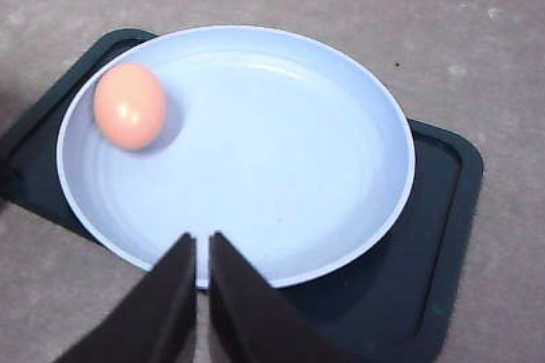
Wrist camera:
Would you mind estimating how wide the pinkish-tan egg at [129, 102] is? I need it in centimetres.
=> 4.1
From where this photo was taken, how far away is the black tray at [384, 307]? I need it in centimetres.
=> 30.1
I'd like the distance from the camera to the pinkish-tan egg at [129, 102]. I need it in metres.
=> 0.346
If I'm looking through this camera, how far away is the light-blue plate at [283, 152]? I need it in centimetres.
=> 36.4
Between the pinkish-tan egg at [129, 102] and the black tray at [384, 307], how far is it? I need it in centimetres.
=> 17.1
